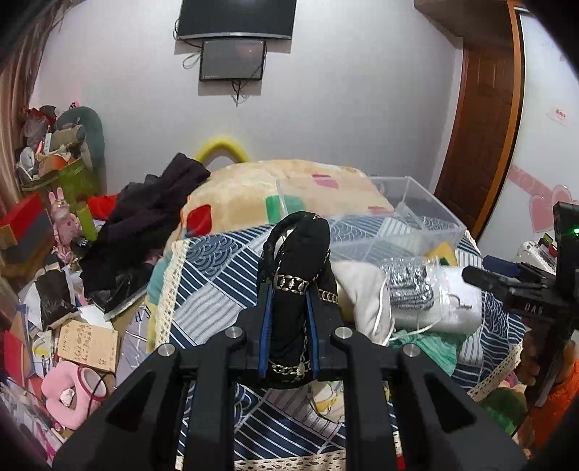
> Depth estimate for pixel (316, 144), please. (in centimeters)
The camera is 154.2 cm from pixel (316, 144).
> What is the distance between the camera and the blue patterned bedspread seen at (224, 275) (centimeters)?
27.6 cm.
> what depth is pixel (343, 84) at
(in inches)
Pixel (343, 84) sits about 51.2 in away.
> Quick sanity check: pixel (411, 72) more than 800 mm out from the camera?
yes
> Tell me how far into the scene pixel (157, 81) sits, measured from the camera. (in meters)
Its depth is about 0.979 m.
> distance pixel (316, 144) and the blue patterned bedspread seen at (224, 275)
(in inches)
~58.3 in
